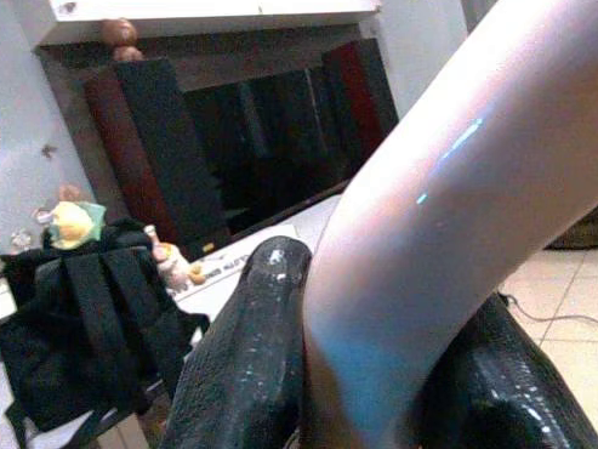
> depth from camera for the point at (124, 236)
That's 30.7in.
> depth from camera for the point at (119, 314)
That's 27.5in.
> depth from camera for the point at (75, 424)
That's 28.8in.
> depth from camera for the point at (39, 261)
That's 28.8in.
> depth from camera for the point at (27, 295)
That's 29.6in.
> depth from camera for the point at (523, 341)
That's 2.6in.
